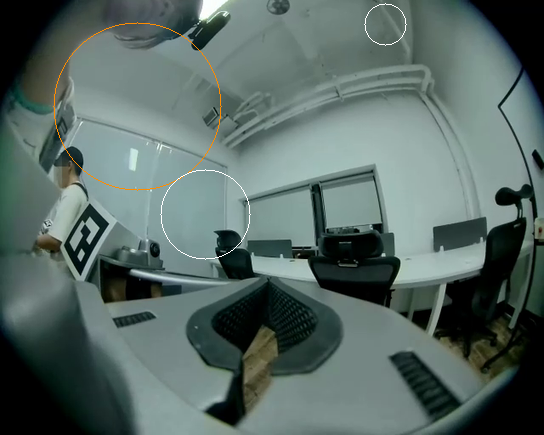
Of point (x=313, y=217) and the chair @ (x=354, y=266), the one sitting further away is point (x=313, y=217).
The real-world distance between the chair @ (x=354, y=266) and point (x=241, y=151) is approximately 2.64 m.
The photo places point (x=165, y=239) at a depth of 1.29 m.
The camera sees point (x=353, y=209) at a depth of 1.39 m.
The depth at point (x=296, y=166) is 1.67 m.
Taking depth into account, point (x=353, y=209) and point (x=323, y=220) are 0.39 m apart.
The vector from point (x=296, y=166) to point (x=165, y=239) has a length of 1.93 m.
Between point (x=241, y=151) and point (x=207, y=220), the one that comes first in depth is point (x=207, y=220).
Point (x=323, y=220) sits 1.60 m from the camera.
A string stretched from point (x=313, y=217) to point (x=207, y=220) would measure 1.50 m.
